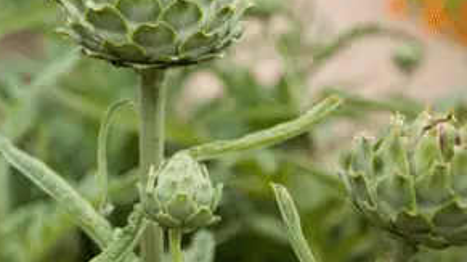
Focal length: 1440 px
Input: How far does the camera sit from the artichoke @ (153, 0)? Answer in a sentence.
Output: Relative to the camera, the artichoke @ (153, 0) sits at a depth of 72.0 centimeters.
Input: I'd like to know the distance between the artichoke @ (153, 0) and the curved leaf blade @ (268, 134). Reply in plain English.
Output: Straight-line distance, the artichoke @ (153, 0) to the curved leaf blade @ (268, 134): 10.9 centimeters.
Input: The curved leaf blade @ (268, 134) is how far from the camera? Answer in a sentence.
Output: Relative to the camera, the curved leaf blade @ (268, 134) sits at a depth of 77.6 centimeters.
